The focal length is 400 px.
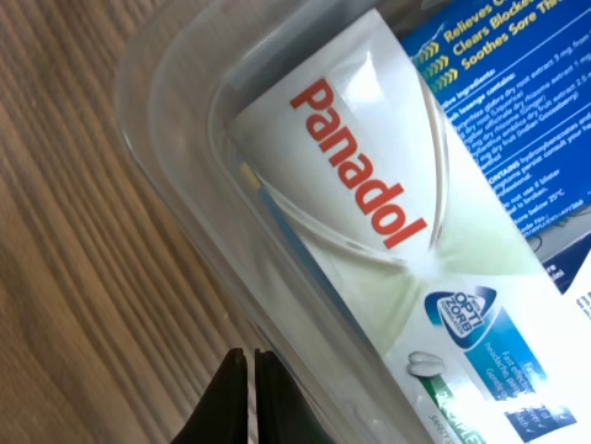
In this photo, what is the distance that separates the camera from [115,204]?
0.18m

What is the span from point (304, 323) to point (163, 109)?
114 millimetres

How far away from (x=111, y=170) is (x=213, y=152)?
0.05m

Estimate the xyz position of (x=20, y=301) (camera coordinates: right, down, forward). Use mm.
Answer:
(-137, 40, 186)

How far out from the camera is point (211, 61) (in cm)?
16.3

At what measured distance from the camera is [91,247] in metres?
0.18

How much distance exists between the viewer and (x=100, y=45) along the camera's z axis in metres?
0.16

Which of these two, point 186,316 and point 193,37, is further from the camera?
point 186,316

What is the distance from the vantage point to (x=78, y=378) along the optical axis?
0.633 ft

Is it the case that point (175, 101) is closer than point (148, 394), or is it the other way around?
point (175, 101)

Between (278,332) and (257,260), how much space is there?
0.115 ft

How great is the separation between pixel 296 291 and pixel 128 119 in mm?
106

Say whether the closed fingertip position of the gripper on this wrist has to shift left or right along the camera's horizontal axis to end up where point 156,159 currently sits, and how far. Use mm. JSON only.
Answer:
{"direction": "left", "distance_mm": 53}

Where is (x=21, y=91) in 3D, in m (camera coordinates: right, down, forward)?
(-0.123, -0.059, 0.168)

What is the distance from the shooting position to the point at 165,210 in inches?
6.92

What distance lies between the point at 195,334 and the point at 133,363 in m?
0.04

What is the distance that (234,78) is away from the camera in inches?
6.40

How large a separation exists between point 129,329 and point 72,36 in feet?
0.45

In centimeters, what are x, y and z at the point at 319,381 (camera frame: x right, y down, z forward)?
(1.1, 7.3, 18.5)

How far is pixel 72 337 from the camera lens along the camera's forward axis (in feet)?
0.62

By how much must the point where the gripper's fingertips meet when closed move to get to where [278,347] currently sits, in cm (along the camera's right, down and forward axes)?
(0.1, 2.3, 9.0)

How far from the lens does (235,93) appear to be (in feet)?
0.54

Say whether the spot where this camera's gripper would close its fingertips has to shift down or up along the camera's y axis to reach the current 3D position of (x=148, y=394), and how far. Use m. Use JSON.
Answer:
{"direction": "down", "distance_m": 0.051}

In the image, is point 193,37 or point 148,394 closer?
point 193,37

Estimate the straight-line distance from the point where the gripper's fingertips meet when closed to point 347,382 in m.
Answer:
0.10
